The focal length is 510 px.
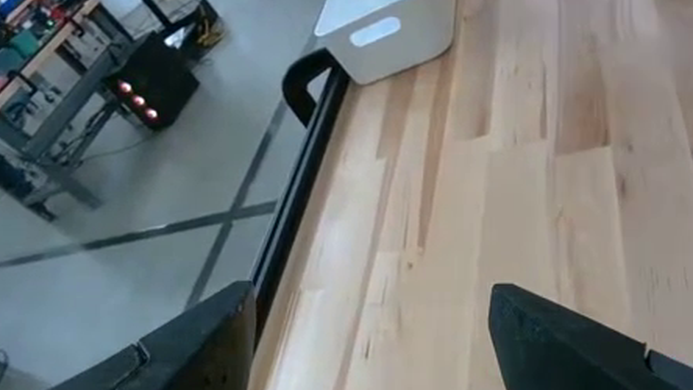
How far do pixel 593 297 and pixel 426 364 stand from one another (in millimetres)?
109

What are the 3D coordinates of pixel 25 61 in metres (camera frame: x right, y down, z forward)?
(-1.987, -0.825, 3.097)

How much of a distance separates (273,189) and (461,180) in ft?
6.142

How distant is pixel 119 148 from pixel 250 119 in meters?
1.411

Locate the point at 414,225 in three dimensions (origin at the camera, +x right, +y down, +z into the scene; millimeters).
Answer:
(55, 25, 414)

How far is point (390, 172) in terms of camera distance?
0.477 metres

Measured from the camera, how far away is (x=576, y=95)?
0.418m

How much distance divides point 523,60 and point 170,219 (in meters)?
2.372

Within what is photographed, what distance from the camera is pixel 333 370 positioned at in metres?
0.358

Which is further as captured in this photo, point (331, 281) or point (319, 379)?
point (331, 281)

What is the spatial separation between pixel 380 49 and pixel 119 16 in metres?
4.149

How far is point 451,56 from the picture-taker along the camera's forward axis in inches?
21.81

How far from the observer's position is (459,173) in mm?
427

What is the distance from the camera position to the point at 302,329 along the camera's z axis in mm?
400

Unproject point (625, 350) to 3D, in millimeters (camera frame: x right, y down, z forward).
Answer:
(41, 23, 74)

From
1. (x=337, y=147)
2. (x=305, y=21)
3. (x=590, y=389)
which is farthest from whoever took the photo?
(x=305, y=21)

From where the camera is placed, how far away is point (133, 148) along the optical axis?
3.571 metres

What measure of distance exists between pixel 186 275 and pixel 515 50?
192.8 cm

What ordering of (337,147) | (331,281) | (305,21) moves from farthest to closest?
(305,21) > (337,147) > (331,281)

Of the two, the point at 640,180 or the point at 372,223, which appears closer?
the point at 640,180

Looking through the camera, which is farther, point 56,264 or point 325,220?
point 56,264

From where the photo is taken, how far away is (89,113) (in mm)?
3727

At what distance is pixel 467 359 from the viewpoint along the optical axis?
311 millimetres
